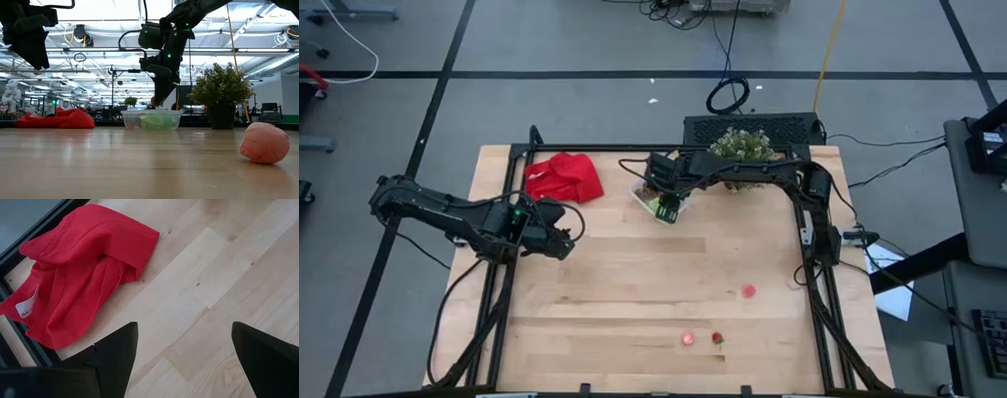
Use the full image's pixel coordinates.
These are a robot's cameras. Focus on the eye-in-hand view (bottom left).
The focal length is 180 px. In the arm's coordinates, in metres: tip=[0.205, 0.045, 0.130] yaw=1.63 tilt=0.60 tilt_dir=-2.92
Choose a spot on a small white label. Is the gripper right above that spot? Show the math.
Small white label: pixel (27, 304)
Spot straight below the gripper: (189, 339)
Gap right in the picture ≈ -0.234 m
Gap up in the picture ≈ 0.049 m
Picture right, in the arm's axes = (cos(yaw), sin(yaw)) = (cos(1.63), sin(1.63)) = (-0.059, 0.998)
Picture up, in the arm's axes = (-sin(yaw), cos(yaw)) = (-0.998, -0.059)
Move = gap right * picture right + gap up * picture up = -0.234 * (-0.059, 0.998) + 0.049 * (-0.998, -0.059) = (-0.035, -0.236) m
Goal = tip + move = (0.205, 0.045) + (-0.035, -0.236) = (0.170, -0.191) m
Length of the move = sqrt((-0.035)^2 + (-0.236)^2) = 0.239 m
Lined up (within 0.02 m)? 0.239 >= 0.02, so no
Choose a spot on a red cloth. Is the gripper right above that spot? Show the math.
Red cloth: pixel (75, 271)
Spot straight below the gripper: (189, 339)
Gap right in the picture ≈ -0.166 m
Gap up in the picture ≈ 0.098 m
Picture right, in the arm's axes = (cos(yaw), sin(yaw)) = (cos(1.63), sin(1.63)) = (-0.059, 0.998)
Picture up, in the arm's axes = (-sin(yaw), cos(yaw)) = (-0.998, -0.059)
Move = gap right * picture right + gap up * picture up = -0.166 * (-0.059, 0.998) + 0.098 * (-0.998, -0.059) = (-0.088, -0.171) m
Goal = tip + move = (0.205, 0.045) + (-0.088, -0.171) = (0.117, -0.126) m
Length of the move = sqrt((-0.088)^2 + (-0.171)^2) = 0.192 m
Lined up (within 0.02 m)? 0.192 >= 0.02, so no
